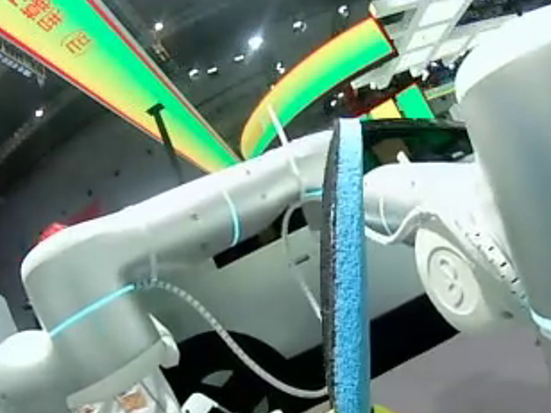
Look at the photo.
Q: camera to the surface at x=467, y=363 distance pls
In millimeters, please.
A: ~716 mm
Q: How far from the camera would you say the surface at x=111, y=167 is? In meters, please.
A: ~6.770 m
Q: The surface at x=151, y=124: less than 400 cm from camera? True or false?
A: False
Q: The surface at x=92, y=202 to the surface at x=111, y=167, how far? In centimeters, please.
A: ~75.4 cm
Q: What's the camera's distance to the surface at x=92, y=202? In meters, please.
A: ~6.706 m
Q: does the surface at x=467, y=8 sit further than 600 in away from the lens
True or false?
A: False
